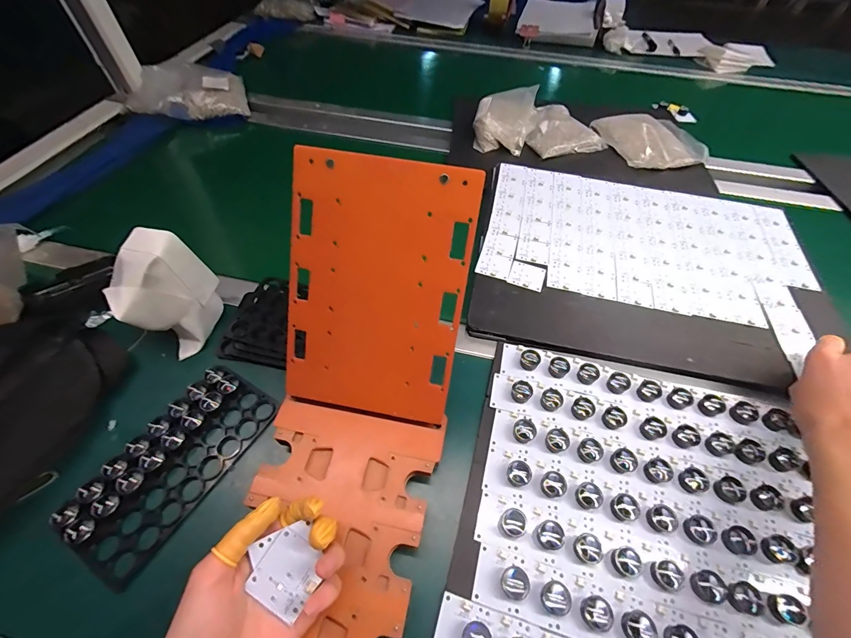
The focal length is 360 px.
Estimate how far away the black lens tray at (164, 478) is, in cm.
36.0
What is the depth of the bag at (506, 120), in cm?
74.3
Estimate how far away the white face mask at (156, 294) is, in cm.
41.3
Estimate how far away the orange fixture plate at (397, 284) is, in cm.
33.1
